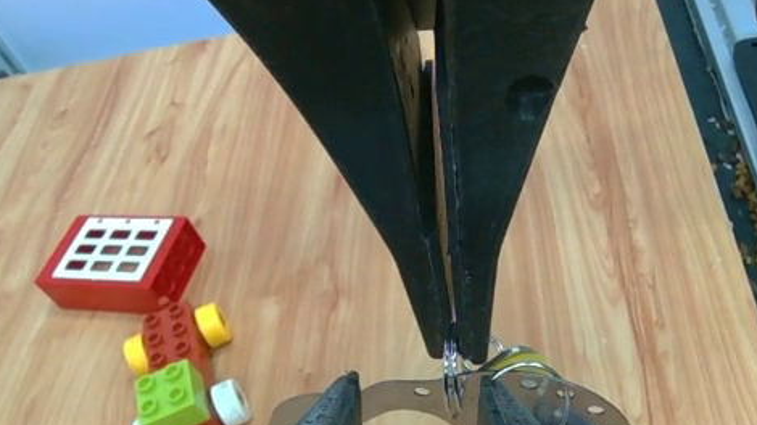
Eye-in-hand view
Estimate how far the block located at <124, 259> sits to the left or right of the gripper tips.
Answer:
Measured sideways from the fingers, the position of the block located at <124, 259> is 0.203 m to the left.
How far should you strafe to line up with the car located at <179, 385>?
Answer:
The lateral offset of the car located at <179, 385> from the gripper fingertips is 0.133 m to the left.
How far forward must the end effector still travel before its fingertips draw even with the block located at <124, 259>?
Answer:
The block located at <124, 259> lies ahead of the gripper tips, along the gripper axis, by 0.240 m.
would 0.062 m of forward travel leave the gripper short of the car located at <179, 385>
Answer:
yes
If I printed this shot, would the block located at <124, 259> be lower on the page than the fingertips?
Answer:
No.
